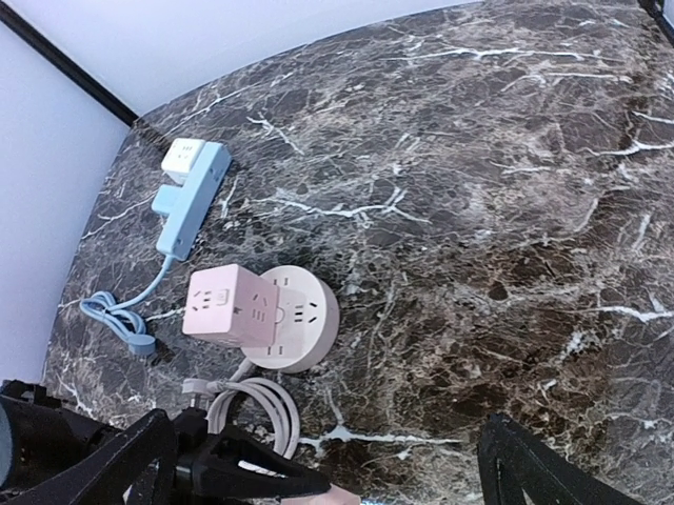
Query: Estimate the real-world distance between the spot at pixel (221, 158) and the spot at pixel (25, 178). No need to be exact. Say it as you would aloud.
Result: Five hundred thirty-eight millimetres.
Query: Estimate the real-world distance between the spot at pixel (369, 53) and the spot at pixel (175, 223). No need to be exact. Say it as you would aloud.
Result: Three hundred seventy-one millimetres.
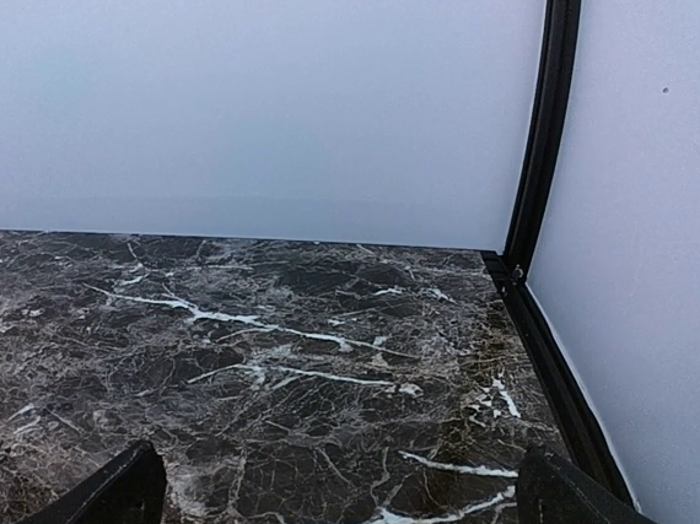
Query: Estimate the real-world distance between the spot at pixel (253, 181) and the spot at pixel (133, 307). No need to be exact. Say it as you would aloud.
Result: Two hundred five millimetres.
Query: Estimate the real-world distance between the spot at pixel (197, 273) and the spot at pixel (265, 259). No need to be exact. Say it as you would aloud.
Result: Seventy-four millimetres.
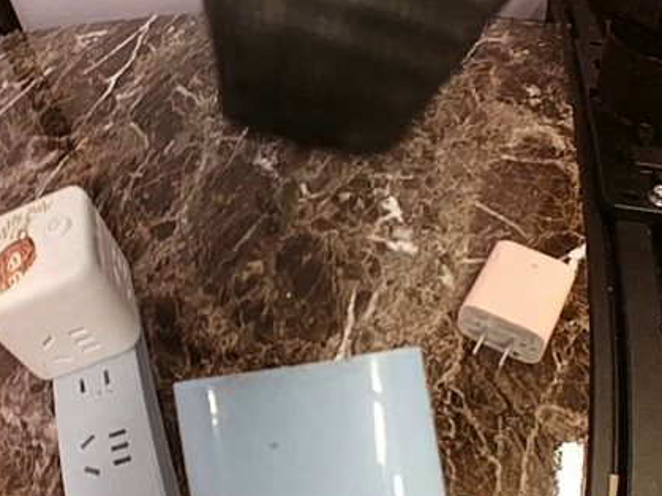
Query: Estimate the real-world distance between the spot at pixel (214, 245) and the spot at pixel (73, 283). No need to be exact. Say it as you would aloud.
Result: One hundred nineteen millimetres.
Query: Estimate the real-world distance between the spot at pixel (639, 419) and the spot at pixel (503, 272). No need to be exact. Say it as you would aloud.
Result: Ninety-three millimetres.
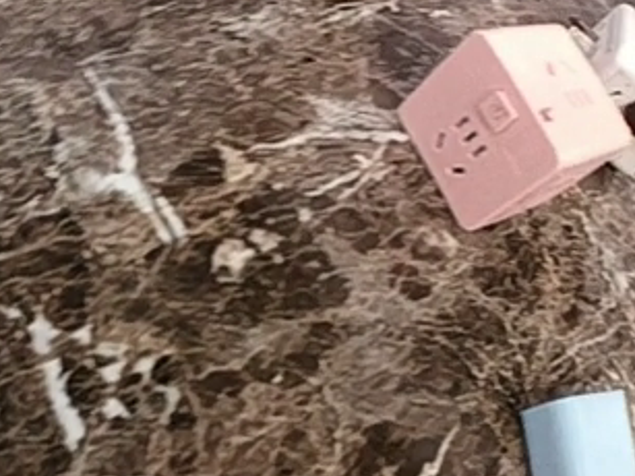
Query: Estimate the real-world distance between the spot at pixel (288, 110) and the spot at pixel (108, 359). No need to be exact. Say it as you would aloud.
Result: One hundred twenty-one millimetres.
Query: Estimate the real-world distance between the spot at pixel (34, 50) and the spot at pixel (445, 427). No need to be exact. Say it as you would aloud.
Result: One hundred ninety-four millimetres.
